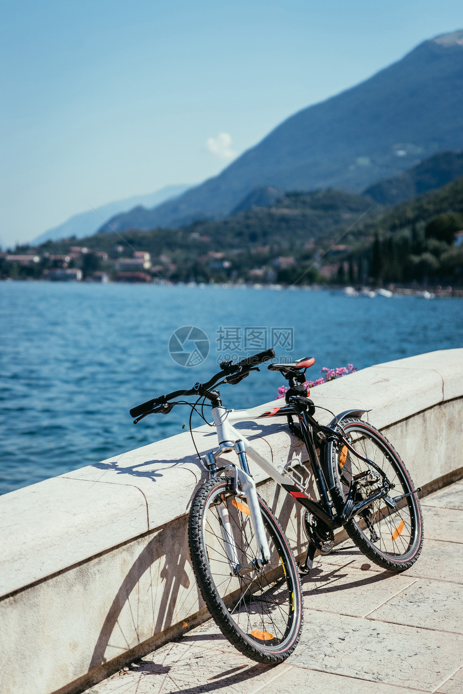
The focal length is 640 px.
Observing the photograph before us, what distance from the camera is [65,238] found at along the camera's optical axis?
40812 millimetres

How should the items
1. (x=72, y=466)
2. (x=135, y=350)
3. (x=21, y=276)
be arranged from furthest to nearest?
(x=21, y=276)
(x=135, y=350)
(x=72, y=466)

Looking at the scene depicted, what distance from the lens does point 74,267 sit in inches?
2060

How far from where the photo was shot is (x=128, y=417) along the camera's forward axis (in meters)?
21.7

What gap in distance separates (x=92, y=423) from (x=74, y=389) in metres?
8.08

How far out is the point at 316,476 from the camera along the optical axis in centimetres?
341

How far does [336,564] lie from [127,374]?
2891cm

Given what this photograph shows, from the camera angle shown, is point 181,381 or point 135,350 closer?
point 181,381

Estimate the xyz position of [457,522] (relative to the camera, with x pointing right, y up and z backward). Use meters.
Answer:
(1.56, -1.21, -4.41)

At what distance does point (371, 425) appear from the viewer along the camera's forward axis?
393 centimetres

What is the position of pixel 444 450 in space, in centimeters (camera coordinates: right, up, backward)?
(170, -83, -511)

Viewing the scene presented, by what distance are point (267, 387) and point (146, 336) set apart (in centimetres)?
2637

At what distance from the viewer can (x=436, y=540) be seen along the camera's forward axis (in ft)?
13.5

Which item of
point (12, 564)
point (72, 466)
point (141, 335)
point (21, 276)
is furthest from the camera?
point (21, 276)

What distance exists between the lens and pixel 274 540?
287cm

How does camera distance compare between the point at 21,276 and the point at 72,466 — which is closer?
the point at 72,466

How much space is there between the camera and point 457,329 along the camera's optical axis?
210ft

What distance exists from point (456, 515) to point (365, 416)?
1060 mm

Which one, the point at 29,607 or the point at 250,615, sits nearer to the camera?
the point at 29,607

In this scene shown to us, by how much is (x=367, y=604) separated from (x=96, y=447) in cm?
1414

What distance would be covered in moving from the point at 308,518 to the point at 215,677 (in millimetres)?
1019

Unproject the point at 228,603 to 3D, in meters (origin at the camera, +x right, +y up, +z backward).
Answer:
(-0.02, -1.30, -3.24)

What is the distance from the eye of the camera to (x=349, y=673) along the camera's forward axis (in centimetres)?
263
